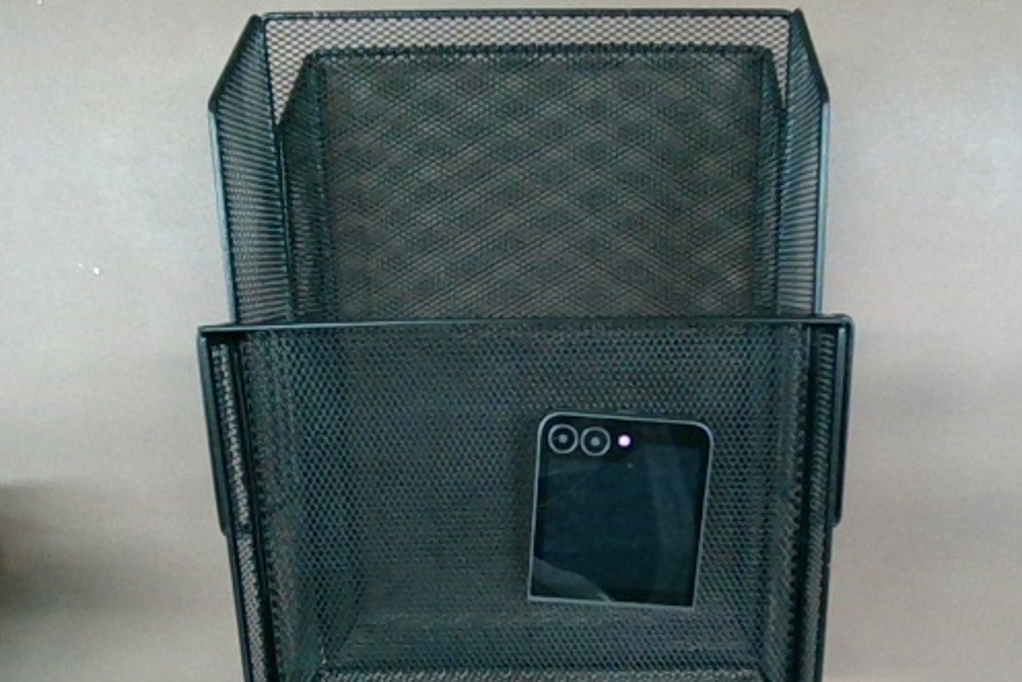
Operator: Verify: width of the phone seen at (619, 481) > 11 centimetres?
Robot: No.
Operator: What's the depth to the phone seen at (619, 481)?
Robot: About 33.1 centimetres.
